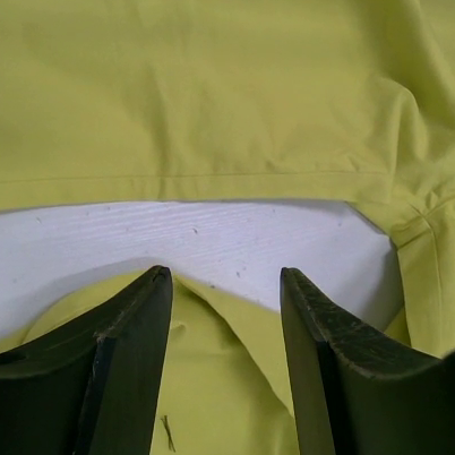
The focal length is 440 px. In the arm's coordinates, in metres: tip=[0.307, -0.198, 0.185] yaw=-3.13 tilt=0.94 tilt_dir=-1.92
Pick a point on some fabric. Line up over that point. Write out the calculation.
Fabric: at (224, 398)
Going straight down, the gripper lands at: (124, 243)
Gap right in the picture ≈ 0.075 m
Gap up in the picture ≈ -0.124 m
Picture right, in the arm's axes = (cos(yaw), sin(yaw)) = (cos(-3.13), sin(-3.13)) = (-1.000, -0.012)
Picture up, in the arm's axes = (-sin(yaw), cos(yaw)) = (0.012, -1.000)
Move = gap right · picture right + gap up · picture up = 0.075 · (-1.000, -0.012) + (-0.124) · (0.012, -1.000) = (-0.076, 0.123) m
Goal = tip + move = (0.307, -0.198) + (-0.076, 0.123) = (0.231, -0.075) m
Length of the move = √((-0.076)² + 0.123²) = 0.145 m
Lined up before moving (within 0.02 m)? 0.145 ≥ 0.02, so no
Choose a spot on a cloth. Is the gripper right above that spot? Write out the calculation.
Cloth: at (411, 85)
Going straight down, the gripper lands at: (124, 243)
Gap right in the picture ≈ 0.247 m
Gap up in the picture ≈ 0.131 m
Picture right, in the arm's axes = (cos(yaw), sin(yaw)) = (cos(-3.13), sin(-3.13)) = (-1.000, -0.012)
Picture up, in the arm's axes = (-sin(yaw), cos(yaw)) = (0.012, -1.000)
Move = gap right · picture right + gap up · picture up = 0.247 · (-1.000, -0.012) + 0.131 · (0.012, -1.000) = (-0.245, -0.134) m
Goal = tip + move = (0.307, -0.198) + (-0.245, -0.134) = (0.062, -0.332) m
Length of the move = √((-0.245)² + (-0.134)²) = 0.279 m
Lined up (within 0.02 m)? 0.279 ≥ 0.02, so no
